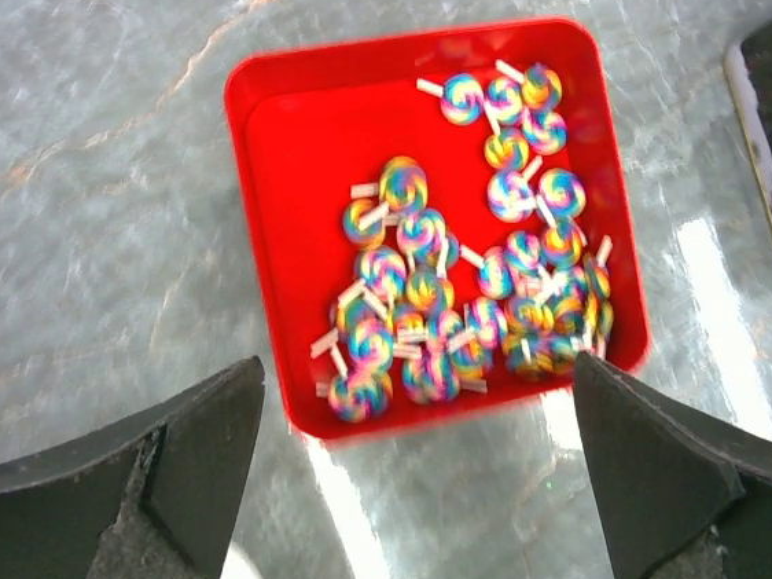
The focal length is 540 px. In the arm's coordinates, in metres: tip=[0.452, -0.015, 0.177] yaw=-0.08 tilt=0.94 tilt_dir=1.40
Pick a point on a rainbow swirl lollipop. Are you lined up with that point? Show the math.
Rainbow swirl lollipop: at (504, 147)
Where the gripper would land if lowered vertically: (389, 350)
Gap right in the image ≈ 0.067 m
Gap up in the image ≈ 0.115 m
Image right, in the arm's axes = (cos(yaw), sin(yaw)) = (cos(-0.08), sin(-0.08)) = (0.997, -0.080)
Image up, in the arm's axes = (-sin(yaw), cos(yaw)) = (0.080, 0.997)
Move = gap right × image right + gap up × image up = 0.067 × (0.997, -0.080) + 0.115 × (0.080, 0.997) = (0.076, 0.109) m
Target = tip + move = (0.452, -0.015) + (0.076, 0.109) = (0.528, 0.094) m
Length of the move = √(0.076² + 0.109²) = 0.133 m
Lined up (within 0.02 m)? 0.133 ≥ 0.02, so no
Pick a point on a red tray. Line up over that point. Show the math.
Red tray: at (319, 114)
Where the gripper would land if lowered vertically: (389, 350)
Gap right in the image ≈ -0.039 m
Gap up in the image ≈ 0.132 m
Image right, in the arm's axes = (cos(yaw), sin(yaw)) = (cos(-0.08), sin(-0.08)) = (0.997, -0.080)
Image up, in the arm's axes = (-sin(yaw), cos(yaw)) = (0.080, 0.997)
Move = gap right × image right + gap up × image up = -0.039 × (0.997, -0.080) + 0.132 × (0.080, 0.997) = (-0.028, 0.135) m
Target = tip + move = (0.452, -0.015) + (-0.028, 0.135) = (0.424, 0.120) m
Length of the move = √((-0.028)² + 0.135²) = 0.138 m
Lined up to begin with (within 0.02 m)? 0.138 ≥ 0.02, so no
